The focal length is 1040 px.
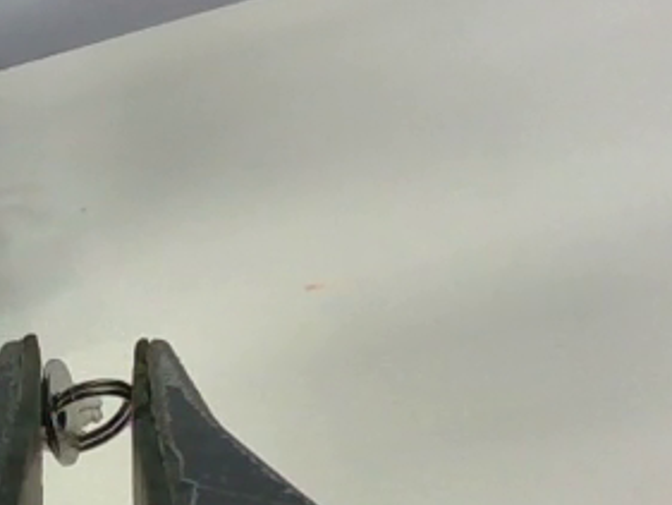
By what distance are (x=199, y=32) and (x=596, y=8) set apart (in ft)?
0.838

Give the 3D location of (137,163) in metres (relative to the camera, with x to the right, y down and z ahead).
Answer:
(-0.125, -0.056, 0.642)

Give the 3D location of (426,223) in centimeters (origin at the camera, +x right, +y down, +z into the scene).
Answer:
(4.5, -1.5, 57.5)

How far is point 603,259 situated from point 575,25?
19.0 centimetres

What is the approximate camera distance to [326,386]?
1.674ft

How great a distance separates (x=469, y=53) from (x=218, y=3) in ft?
0.731

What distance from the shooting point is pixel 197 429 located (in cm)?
10.6

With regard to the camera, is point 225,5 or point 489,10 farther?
point 225,5

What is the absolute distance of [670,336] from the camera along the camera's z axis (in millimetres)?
509

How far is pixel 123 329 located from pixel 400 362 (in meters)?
0.148

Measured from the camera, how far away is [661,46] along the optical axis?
644 mm

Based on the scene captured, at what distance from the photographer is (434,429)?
48.8 centimetres

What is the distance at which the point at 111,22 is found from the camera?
783 mm

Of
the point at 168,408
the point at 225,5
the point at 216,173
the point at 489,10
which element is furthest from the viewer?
the point at 225,5

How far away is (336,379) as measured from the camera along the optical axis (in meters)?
0.512

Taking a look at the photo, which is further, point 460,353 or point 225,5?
point 225,5

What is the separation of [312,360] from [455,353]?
68 mm

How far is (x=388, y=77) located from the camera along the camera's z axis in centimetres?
66.4

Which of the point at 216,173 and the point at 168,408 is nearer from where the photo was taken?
the point at 168,408

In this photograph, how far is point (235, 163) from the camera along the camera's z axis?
24.78 inches

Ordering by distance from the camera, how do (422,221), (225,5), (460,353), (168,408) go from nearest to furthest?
(168,408) < (460,353) < (422,221) < (225,5)

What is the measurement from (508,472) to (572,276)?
0.114m

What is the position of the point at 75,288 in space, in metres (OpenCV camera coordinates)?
(-0.149, 0.021, 0.577)
